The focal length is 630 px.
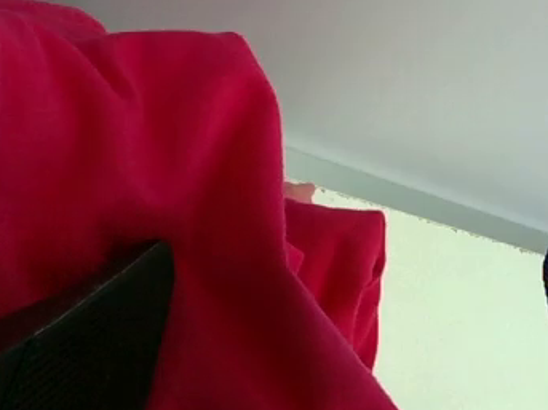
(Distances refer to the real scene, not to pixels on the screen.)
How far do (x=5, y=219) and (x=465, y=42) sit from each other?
21.9 centimetres

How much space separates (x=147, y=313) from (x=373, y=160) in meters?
0.254

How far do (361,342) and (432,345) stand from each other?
14.3cm

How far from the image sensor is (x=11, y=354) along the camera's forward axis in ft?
0.294

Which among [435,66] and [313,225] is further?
[435,66]

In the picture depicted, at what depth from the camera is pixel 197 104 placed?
0.448 feet

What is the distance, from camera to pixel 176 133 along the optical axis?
136 millimetres

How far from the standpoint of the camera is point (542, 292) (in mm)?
435

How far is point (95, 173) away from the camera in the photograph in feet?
0.418

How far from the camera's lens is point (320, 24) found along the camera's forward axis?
267mm

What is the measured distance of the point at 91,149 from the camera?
12.7 cm

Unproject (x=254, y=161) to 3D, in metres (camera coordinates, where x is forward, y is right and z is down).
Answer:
(0.140, -0.004, -0.010)

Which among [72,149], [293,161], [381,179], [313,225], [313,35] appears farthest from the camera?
[381,179]

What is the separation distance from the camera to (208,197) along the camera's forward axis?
0.140 meters

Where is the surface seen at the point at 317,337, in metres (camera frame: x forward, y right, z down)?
(0.133, 0.009, 0.028)

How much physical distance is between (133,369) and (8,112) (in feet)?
0.177

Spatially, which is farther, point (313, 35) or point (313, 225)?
point (313, 35)

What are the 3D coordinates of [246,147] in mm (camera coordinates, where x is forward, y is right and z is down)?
(141, -6, -13)

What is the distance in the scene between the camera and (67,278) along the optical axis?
12.5cm

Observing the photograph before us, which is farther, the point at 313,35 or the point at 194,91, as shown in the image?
the point at 313,35

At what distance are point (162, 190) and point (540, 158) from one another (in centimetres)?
30.3

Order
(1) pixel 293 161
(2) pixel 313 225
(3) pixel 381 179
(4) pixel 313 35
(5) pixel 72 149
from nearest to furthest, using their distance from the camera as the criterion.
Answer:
(5) pixel 72 149 → (2) pixel 313 225 → (4) pixel 313 35 → (1) pixel 293 161 → (3) pixel 381 179

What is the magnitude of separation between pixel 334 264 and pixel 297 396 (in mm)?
84
